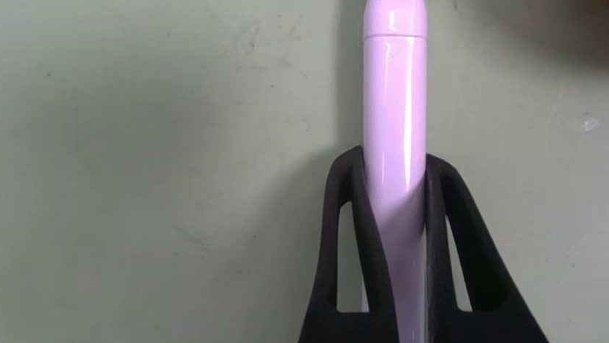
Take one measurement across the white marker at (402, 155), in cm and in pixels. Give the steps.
True size ≈ 1.8 cm
Edges: (364, 155), (425, 155)
Size in the image = 425 - 364 = 61 px
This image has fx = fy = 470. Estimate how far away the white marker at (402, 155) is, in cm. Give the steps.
Distance = focal length × true size / size in the image = 470 × 1.8 / 61 = 13.9 cm
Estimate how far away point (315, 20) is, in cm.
12.7
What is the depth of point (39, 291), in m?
0.137
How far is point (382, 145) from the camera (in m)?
0.141
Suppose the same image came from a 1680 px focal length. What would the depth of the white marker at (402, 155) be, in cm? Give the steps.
Distance = focal length × true size / size in the image = 1680 × 1.8 / 61 = 49.6 cm
